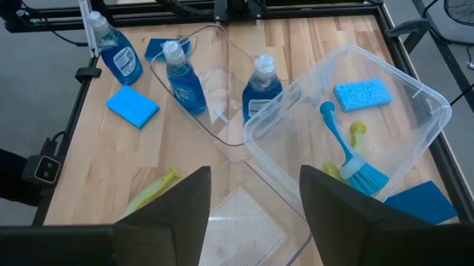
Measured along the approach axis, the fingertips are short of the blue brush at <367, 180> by 0.145 m.
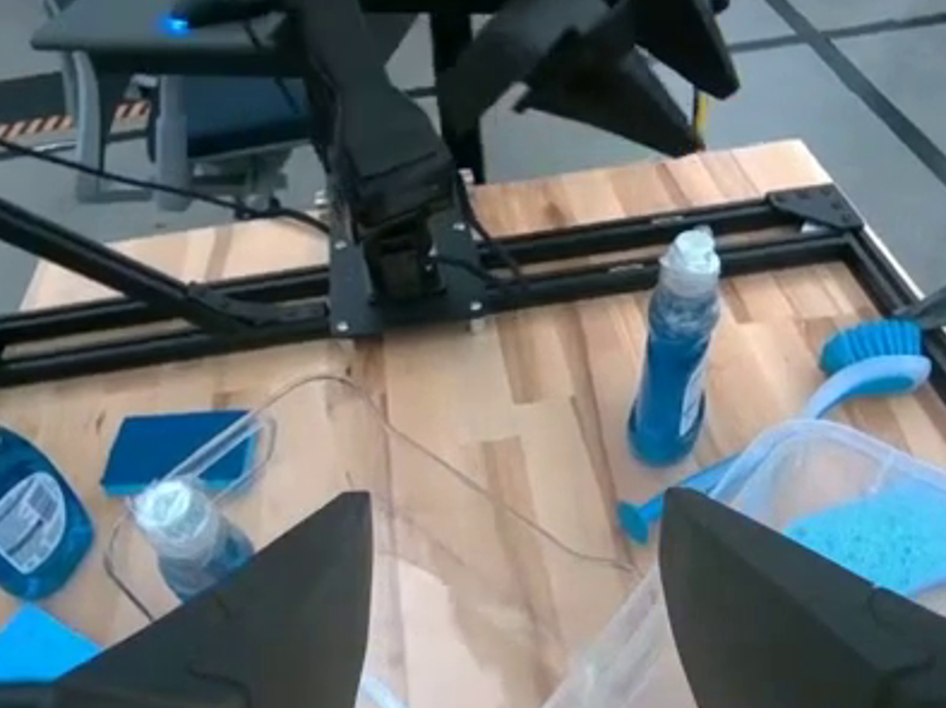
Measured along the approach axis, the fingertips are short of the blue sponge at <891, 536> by 0.305 m.
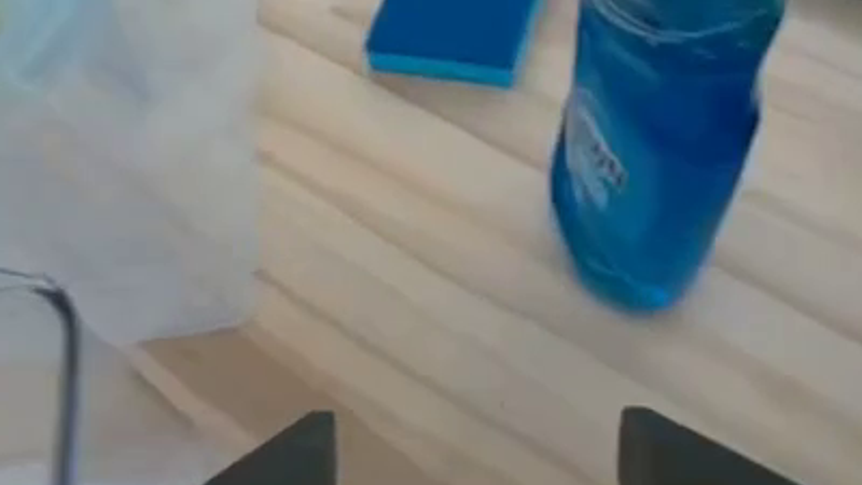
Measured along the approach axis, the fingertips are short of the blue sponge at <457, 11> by 0.221 m.
